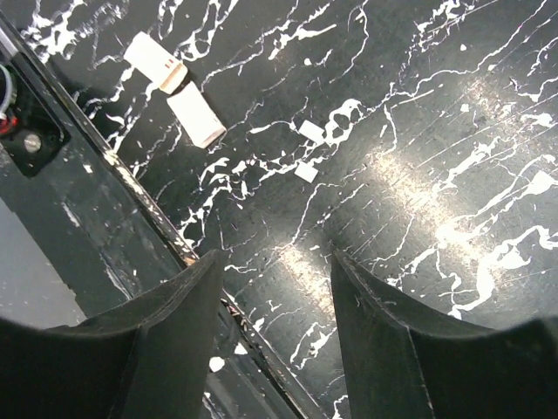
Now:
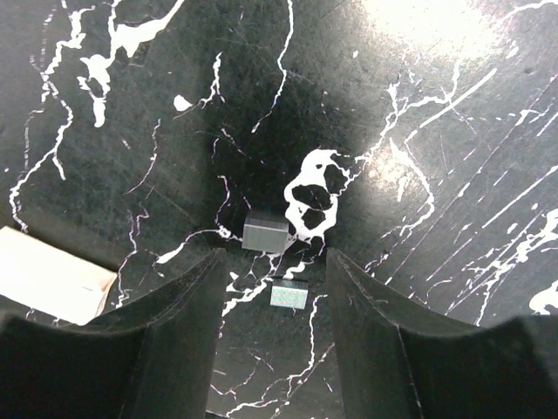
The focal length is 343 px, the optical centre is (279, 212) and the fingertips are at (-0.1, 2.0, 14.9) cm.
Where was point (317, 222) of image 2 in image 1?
[338, 135]
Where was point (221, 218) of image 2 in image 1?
[295, 118]
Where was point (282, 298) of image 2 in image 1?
[302, 171]
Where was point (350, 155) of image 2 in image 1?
[365, 106]
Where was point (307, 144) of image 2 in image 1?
[349, 95]
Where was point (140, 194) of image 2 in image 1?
[266, 93]
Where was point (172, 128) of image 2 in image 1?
[298, 69]
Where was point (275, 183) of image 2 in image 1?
[328, 108]
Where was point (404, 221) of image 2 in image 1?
[379, 149]
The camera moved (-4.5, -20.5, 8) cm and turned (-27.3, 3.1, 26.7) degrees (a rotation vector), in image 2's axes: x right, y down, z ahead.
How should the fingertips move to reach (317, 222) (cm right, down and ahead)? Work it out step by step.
Same point in image 1: (338, 135)
Lens distortion: small
With the camera's turn undone = (338, 135) rotated by (27.3, -3.1, -26.7) degrees = (236, -89)
Parallax in y = -89 − 222 = -311 px
Pixels from centre = -89 − 212 = -301 px
Depth = (focal length × move down − pixels from centre × move ahead) / parallax = (343 × (-20.5) − (-301) × 8) / (-311) = (-7031.5 − (-2408)) / (-311) = -4623.5 / (-311) = 14.9 cm
Right of the camera = (x − centre x) × depth / focal length = (317 − 279) × 14.9 / 343 = 1.7 cm
Down from the camera = (y − centre y) × depth / focal length = (222 − 212) × 14.9 / 343 = 0.4 cm
Offset = (right, down, depth) − fingertips = (1.7, 0.4, 14.9) − (-0.1, 2.0, 14.9) = (1.8, -1.6, 0.0) cm
Between the fingers? maybe
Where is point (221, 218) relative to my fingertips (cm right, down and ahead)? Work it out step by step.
Same point in image 1: (295, 118)
Lens distortion: small
With the camera's turn undone = (295, 118) rotated by (27.3, -3.1, -26.7) degrees = (175, -88)
Parallax in y = -88 − 218 = -306 px
Pixels from centre = -88 − 212 = -300 px
Depth = (focal length × move down − pixels from centre × move ahead) / parallax = (343 × (-20.5) − (-300) × 8) / (-306) = (-7031.5 − (-2400)) / (-306) = -4631.5 / (-306) = 15.1 cm
Right of the camera = (x − centre x) × depth / focal length = (221 − 279) × 15.1 / 343 = -2.6 cm
Down from the camera = (y − centre y) × depth / focal length = (218 − 212) × 15.1 / 343 = 0.3 cm
Offset = (right, down, depth) − fingertips = (-2.6, 0.3, 15.1) − (-0.1, 2.0, 14.9) = (-2.5, -1.7, 0.2) cm
Between the fingers? maybe
